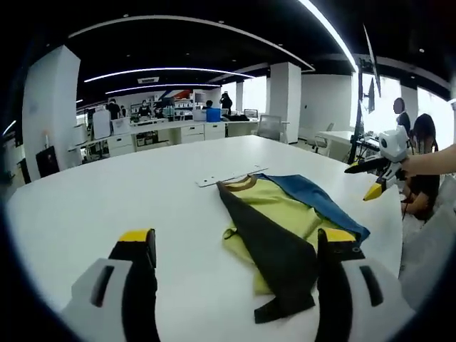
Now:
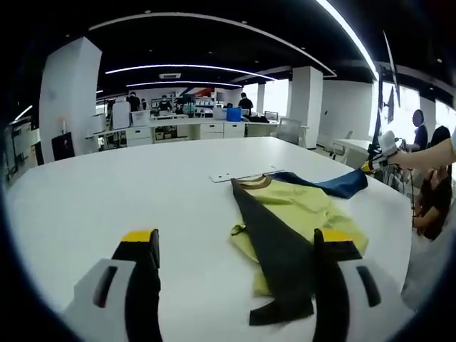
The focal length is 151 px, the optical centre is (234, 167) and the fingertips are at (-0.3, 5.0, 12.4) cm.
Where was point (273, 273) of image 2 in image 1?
[271, 273]
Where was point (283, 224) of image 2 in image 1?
[274, 224]
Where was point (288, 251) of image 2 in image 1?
[282, 250]
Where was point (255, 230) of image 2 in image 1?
[247, 232]
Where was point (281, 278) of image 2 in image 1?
[280, 276]
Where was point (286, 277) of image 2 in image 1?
[285, 275]
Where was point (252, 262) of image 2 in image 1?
[248, 263]
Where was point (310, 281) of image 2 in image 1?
[307, 276]
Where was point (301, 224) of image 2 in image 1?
[291, 222]
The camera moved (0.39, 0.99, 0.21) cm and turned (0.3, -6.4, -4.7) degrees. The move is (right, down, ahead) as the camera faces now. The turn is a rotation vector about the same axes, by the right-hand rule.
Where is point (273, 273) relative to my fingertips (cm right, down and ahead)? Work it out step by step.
Same point in image 1: (271, 273)
Lens distortion: too large to triangulate
Depth by eye ≈ 16.3 cm
Right of the camera ≈ 5.2 cm
Down from the camera ≈ 14.5 cm
Offset = (right, down, depth) − fingertips = (5.2, 14.5, 16.3) − (-0.3, 5.0, 12.4) = (5.5, 9.5, 3.9) cm
Between the fingers? no
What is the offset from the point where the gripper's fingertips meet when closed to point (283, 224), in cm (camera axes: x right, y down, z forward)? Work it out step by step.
Same point in image 1: (274, 224)
Lens distortion: small
Corrected for the turn = (274, 224) rotated by (-0.3, 6.4, 4.7) degrees = (288, 231)
Parallax in y = 231 − 224 = 7 px, too small to triangulate
Depth by eye ≈ 25.3 cm
Right of the camera ≈ 9.1 cm
Down from the camera ≈ 10.5 cm
Offset = (right, down, depth) − fingertips = (9.1, 10.5, 25.3) − (-0.3, 5.0, 12.4) = (9.4, 5.5, 12.9) cm
Between the fingers? no
